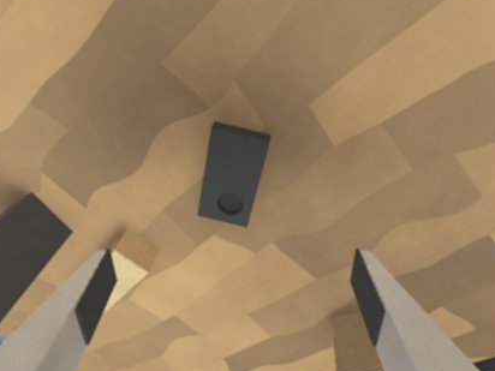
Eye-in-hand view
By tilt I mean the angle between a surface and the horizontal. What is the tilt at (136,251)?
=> about 90 deg
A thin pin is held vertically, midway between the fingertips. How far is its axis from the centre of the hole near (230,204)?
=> about 2.8 cm
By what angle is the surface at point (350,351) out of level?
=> about 90 deg
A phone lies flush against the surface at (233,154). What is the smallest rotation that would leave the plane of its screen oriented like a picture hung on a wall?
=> about 90 deg
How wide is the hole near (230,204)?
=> about 1.6 cm
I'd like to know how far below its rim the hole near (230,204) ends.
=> about 0.6 cm
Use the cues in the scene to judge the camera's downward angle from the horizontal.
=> about 58 deg
